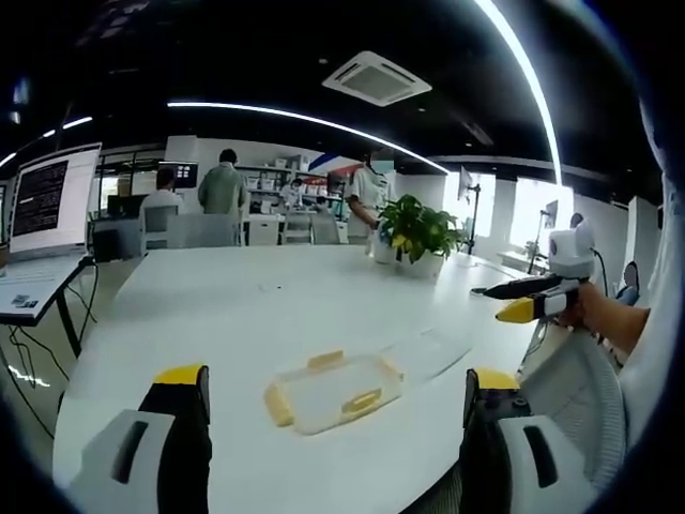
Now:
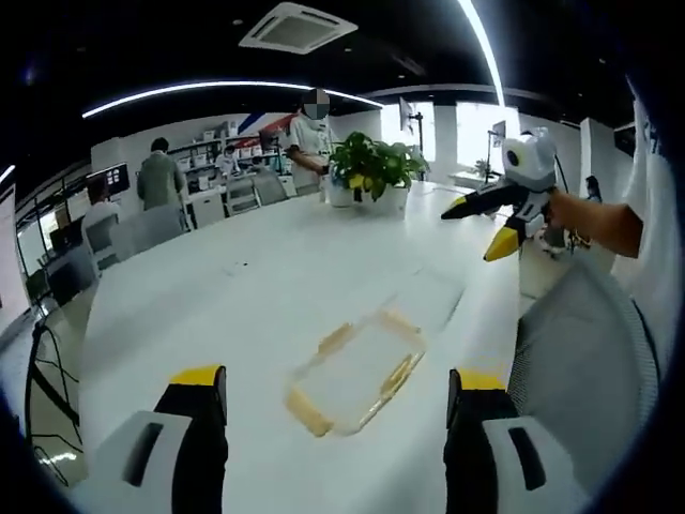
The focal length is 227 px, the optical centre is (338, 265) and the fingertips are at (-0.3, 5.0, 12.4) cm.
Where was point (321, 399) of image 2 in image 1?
[295, 402]
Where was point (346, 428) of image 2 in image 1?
[304, 429]
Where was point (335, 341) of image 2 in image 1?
[325, 362]
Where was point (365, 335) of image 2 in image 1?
[353, 368]
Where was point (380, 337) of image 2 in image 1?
[365, 371]
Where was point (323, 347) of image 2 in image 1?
[313, 364]
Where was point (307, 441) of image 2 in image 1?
[269, 427]
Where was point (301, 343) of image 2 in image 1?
[298, 357]
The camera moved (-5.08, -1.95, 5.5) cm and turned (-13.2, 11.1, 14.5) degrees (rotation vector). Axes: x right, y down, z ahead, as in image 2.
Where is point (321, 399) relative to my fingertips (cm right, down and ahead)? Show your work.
Same point in image 1: (295, 402)
Lens distortion: too large to triangulate
Depth ≈ 22.7 cm
Right of the camera ≈ -2.0 cm
Down from the camera ≈ 15.4 cm
From the fingertips = (right, down, depth) - fingertips = (-2.0, 15.4, 22.7) - (-0.3, 5.0, 12.4) = (-1.7, 10.4, 10.3) cm
Between the fingers? no
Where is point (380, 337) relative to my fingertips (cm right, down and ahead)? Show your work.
Same point in image 1: (365, 371)
Lens distortion: too large to triangulate
Depth ≈ 31.2 cm
Right of the camera ≈ 6.1 cm
Down from the camera ≈ 10.5 cm
From the fingertips = (right, down, depth) - fingertips = (6.1, 10.5, 31.2) - (-0.3, 5.0, 12.4) = (6.4, 5.5, 18.8) cm
Between the fingers? no
